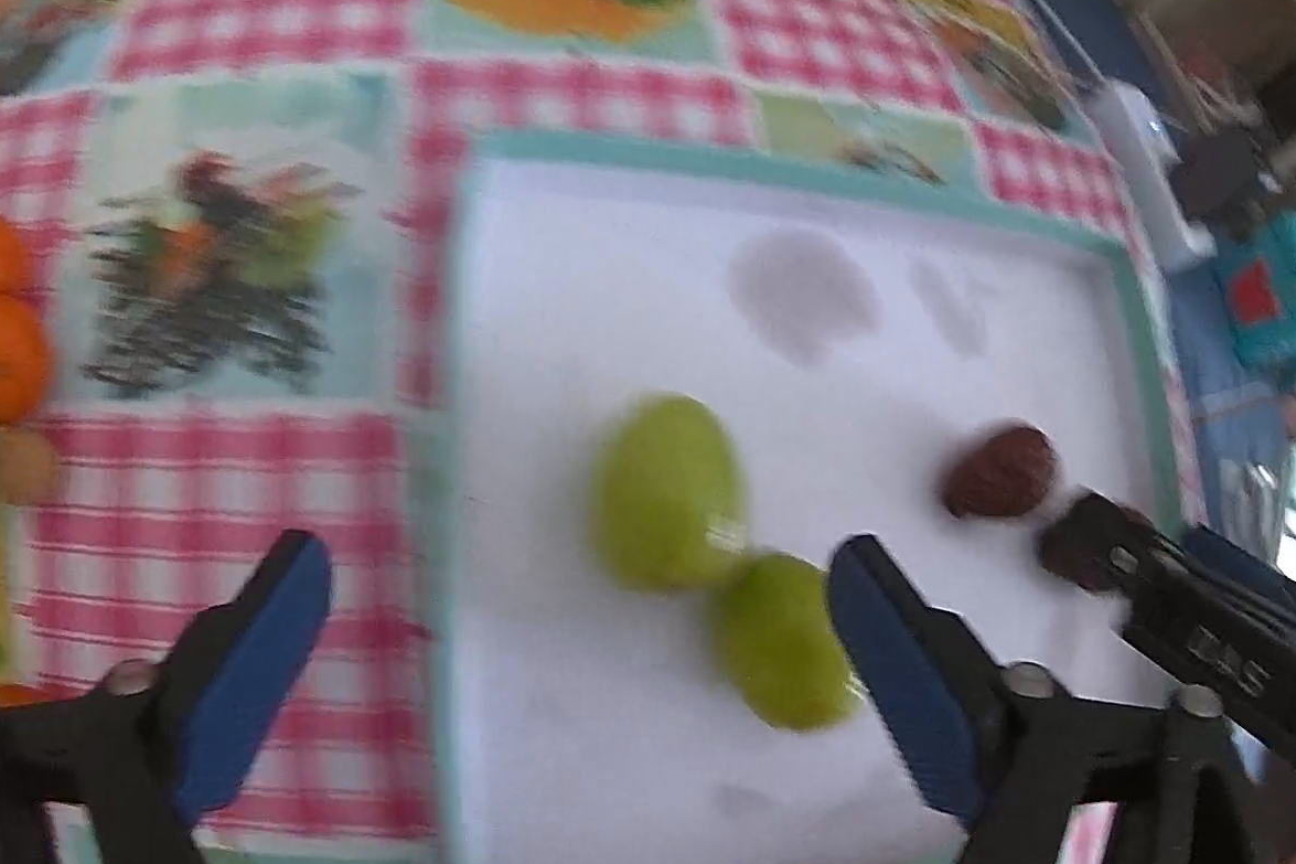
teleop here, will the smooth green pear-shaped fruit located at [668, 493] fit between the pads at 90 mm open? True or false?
true

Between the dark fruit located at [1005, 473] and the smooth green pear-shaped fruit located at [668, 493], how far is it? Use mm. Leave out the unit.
120

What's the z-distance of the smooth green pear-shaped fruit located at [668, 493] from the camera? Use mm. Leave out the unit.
152

